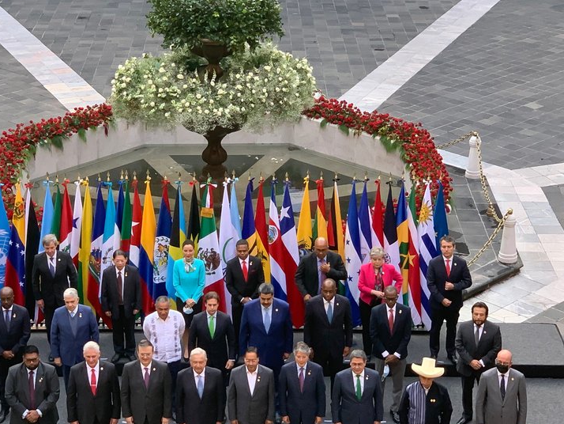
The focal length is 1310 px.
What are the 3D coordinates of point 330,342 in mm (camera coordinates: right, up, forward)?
(482, -1294, 13086)

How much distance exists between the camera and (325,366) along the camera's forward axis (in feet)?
43.8

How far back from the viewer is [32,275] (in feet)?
45.2

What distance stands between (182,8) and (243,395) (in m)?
6.18

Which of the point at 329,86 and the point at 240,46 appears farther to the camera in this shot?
the point at 329,86

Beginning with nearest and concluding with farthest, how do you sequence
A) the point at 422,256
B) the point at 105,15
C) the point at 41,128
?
the point at 422,256 < the point at 41,128 < the point at 105,15

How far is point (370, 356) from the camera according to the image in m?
13.7

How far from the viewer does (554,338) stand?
46.9 feet

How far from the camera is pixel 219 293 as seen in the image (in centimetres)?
1444

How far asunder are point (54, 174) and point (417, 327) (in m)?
6.38

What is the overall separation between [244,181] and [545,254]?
175 inches

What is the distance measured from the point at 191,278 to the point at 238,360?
1.02 meters

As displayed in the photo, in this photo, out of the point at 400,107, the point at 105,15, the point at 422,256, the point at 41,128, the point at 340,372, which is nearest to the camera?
the point at 340,372

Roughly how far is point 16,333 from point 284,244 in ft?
11.5

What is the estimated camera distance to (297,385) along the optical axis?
12.0m

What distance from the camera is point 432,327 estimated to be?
45.7 ft

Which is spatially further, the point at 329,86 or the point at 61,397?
the point at 329,86

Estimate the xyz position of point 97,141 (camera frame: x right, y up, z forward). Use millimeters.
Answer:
(-2717, 1030, 19155)

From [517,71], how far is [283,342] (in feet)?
41.5

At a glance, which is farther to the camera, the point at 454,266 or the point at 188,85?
the point at 188,85

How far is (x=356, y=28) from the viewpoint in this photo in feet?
87.1

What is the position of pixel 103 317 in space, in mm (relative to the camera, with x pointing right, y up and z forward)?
(-1979, -1173, 14478)

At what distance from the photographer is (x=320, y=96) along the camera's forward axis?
1990 cm
